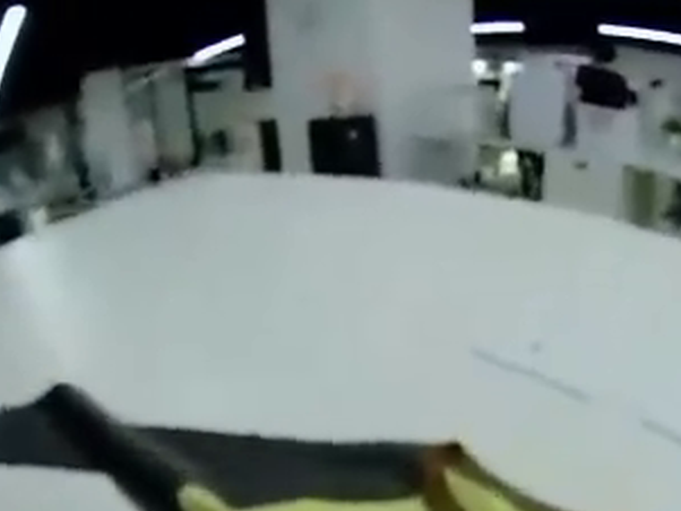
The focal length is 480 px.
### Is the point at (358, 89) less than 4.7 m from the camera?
yes

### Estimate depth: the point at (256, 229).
0.90 m

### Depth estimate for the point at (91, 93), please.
5.17 m

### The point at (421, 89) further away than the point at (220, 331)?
yes

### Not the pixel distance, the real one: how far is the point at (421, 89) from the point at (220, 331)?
2.71 m

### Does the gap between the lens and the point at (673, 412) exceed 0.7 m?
no

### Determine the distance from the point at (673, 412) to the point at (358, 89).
2.71 m

